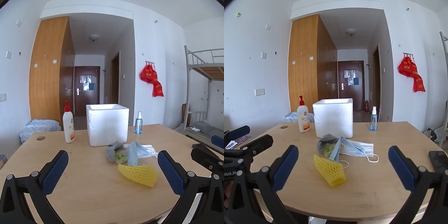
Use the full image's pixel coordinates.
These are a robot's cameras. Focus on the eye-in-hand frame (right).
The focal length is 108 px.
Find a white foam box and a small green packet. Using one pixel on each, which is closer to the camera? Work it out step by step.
White foam box: at (333, 117), depth: about 45.6 cm
Small green packet: at (328, 149), depth: about 36.8 cm
Depths: 36.8 < 45.6
Closer to the camera: small green packet
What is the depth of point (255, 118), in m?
1.010
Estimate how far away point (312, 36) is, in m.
1.512
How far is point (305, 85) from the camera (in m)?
1.763
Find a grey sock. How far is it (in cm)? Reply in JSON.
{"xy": [325, 140], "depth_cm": 36.5}
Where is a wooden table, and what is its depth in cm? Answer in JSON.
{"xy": [378, 189], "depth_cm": 20.2}
